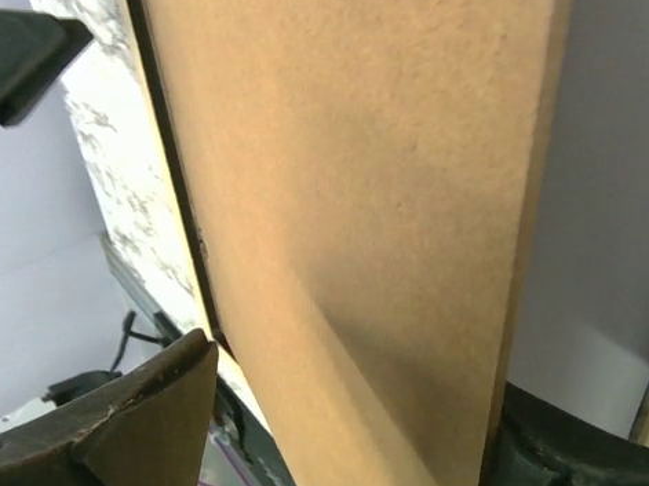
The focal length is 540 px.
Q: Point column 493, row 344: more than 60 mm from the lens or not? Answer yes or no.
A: Yes.
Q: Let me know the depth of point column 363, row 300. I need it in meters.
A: Roughly 0.131 m.
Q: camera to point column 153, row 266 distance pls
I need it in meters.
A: Depth: 0.592 m.
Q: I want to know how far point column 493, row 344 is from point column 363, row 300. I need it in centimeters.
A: They're about 5.0 cm apart.
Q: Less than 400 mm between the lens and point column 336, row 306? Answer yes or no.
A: Yes.
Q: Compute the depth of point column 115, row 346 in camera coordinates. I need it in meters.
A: 0.882 m or so.
